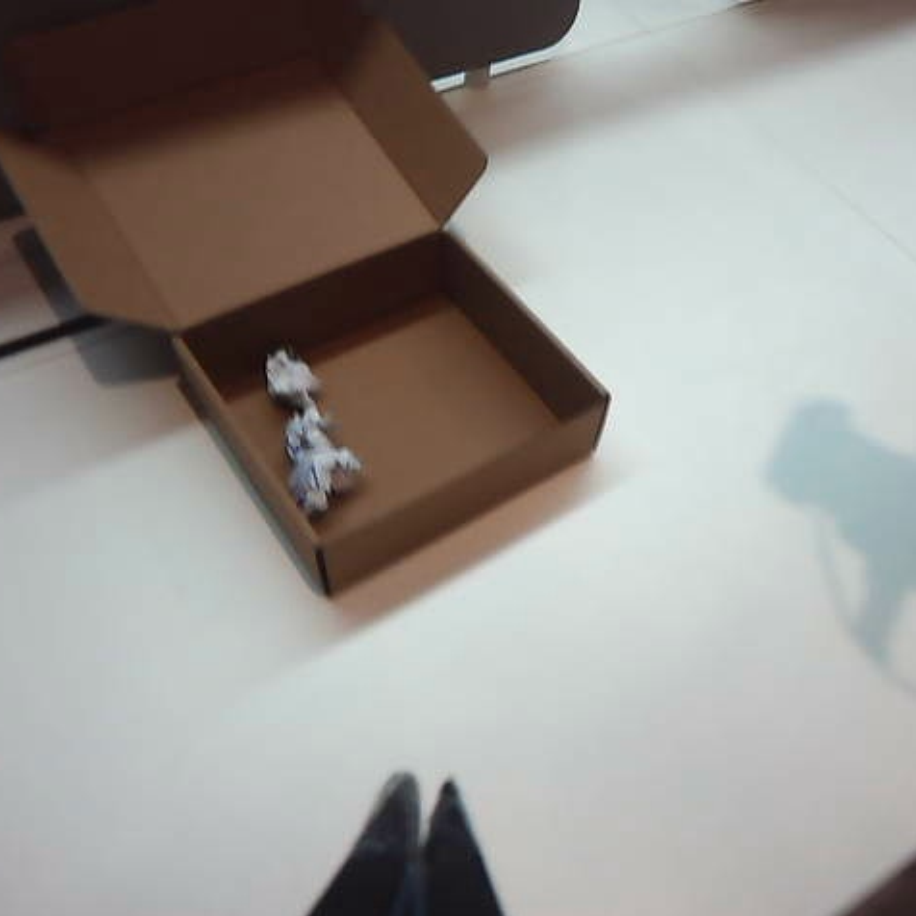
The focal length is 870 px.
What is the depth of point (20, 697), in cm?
47.2
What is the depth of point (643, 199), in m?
0.756
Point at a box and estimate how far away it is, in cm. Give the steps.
Position in the image: (237, 174)
Endpoints: (158, 327), (478, 150)
Size in pixels = √((478 - 158)² + (327 - 150)²) = 366 px
Real size ≈ 24.9 cm
Depth = focal length · real size / size in pixels = 870 · 24.9 / 366 = 59.2 cm
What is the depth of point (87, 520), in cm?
53.6
